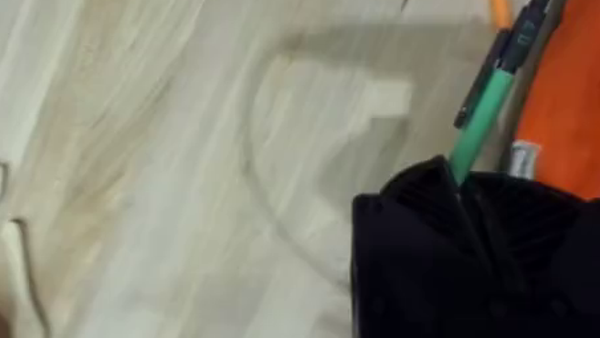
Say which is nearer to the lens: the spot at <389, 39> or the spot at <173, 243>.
It looks like the spot at <389, 39> is nearer.
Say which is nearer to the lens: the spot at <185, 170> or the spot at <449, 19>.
The nearer one is the spot at <449, 19>.
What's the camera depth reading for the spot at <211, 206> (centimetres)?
Depth: 38.5 centimetres.
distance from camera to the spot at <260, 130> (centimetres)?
The spot at <260, 130> sits about 36.9 centimetres away.
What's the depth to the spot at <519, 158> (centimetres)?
The spot at <519, 158> sits about 29.2 centimetres away.
